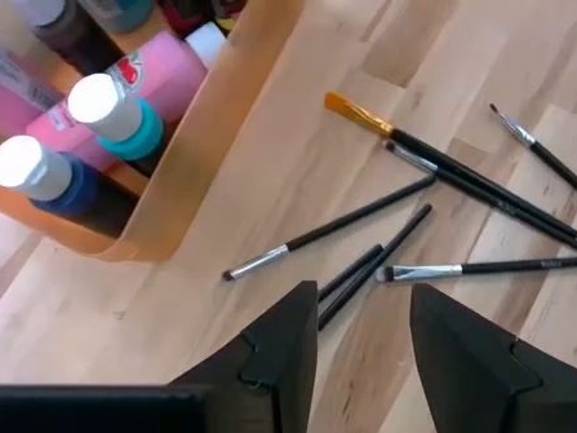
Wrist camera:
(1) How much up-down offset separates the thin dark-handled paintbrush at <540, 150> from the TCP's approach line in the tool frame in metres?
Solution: up: 0.017
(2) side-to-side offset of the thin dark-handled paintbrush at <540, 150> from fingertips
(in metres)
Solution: right: 0.124
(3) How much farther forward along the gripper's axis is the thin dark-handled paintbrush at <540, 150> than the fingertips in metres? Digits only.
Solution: 0.169
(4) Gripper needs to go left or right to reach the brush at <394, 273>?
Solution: right
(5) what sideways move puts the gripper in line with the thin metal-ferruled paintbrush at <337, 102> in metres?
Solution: left: 0.003
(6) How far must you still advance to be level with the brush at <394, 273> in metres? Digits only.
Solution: 0.135
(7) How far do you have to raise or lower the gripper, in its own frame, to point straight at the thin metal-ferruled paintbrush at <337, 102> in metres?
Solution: up: 0.044
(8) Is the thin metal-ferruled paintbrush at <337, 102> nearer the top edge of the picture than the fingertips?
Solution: yes
